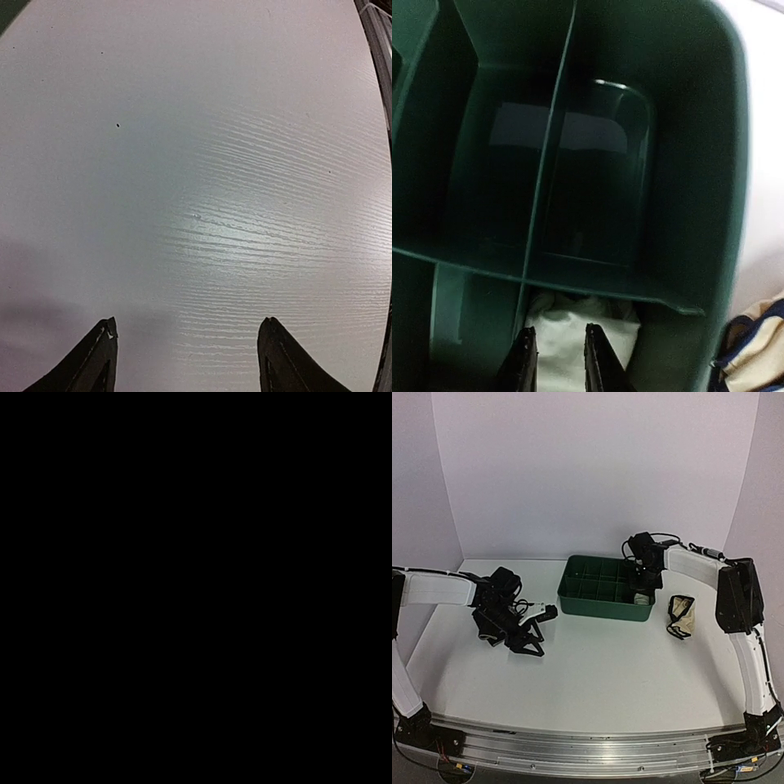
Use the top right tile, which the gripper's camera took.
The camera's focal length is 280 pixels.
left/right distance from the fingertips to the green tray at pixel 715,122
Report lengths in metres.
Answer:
For the green tray at pixel 715,122: 0.06 m right.
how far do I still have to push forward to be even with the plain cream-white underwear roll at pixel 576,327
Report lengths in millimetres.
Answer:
Around 14 mm to go.
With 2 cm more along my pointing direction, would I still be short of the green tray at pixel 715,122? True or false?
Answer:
True
